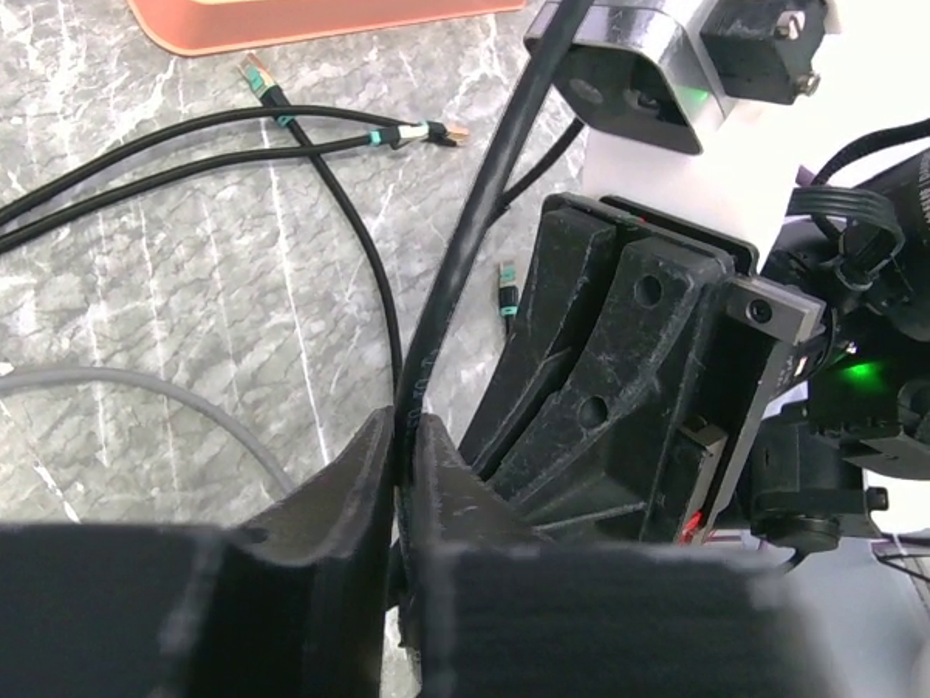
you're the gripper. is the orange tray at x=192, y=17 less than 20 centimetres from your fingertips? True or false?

False.

